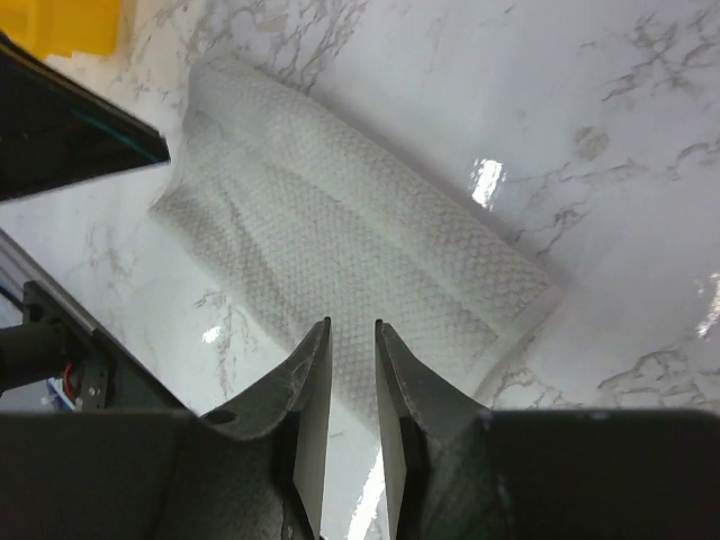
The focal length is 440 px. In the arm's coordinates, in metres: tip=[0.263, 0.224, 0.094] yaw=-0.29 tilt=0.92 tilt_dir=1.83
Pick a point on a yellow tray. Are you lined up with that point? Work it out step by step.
Yellow tray: at (46, 27)
Going straight down, the gripper lands at: (436, 301)
Offset right in the image ≈ -0.283 m
Offset up in the image ≈ 0.174 m
Image right, in the arm's axes = (cos(yaw), sin(yaw)) = (cos(-0.29), sin(-0.29)) = (0.958, -0.286)
Image up, in the arm's axes = (-sin(yaw), cos(yaw)) = (0.286, 0.958)
Move = offset right · image right + offset up · image up = -0.283 · (0.958, -0.286) + 0.174 · (0.286, 0.958) = (-0.221, 0.248) m
Target = tip + move = (0.263, 0.224) + (-0.221, 0.248) = (0.042, 0.472) m
Length of the move = √((-0.221)² + 0.248²) = 0.332 m
Lined up (within 0.02 m)? 0.332 ≥ 0.02, so no
